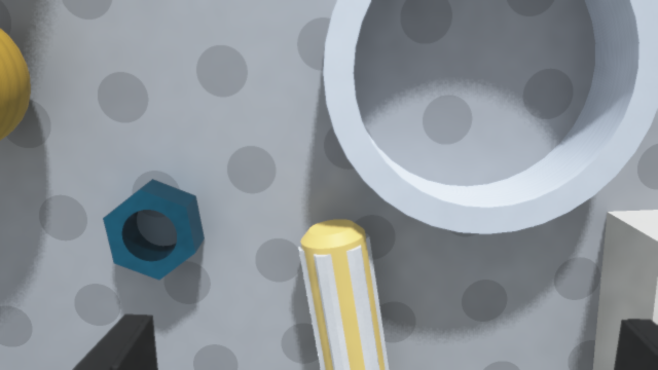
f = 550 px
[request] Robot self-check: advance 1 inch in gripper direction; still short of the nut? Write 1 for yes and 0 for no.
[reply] 1
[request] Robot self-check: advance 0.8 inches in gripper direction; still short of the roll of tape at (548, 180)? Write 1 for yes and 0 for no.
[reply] 1
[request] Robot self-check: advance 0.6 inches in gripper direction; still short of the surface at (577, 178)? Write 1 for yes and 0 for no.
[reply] 1
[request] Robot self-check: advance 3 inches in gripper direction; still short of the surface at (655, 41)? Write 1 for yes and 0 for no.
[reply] 0
